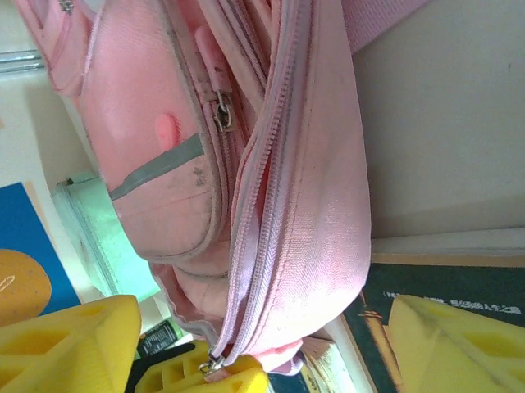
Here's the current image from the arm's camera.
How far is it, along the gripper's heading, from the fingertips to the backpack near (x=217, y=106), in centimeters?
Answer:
approximately 6.9 centimeters
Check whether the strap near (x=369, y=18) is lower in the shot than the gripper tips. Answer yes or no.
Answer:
no
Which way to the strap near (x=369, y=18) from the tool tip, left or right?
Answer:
right
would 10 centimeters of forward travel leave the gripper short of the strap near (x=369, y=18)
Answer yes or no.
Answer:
no
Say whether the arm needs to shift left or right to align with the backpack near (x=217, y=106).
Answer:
left
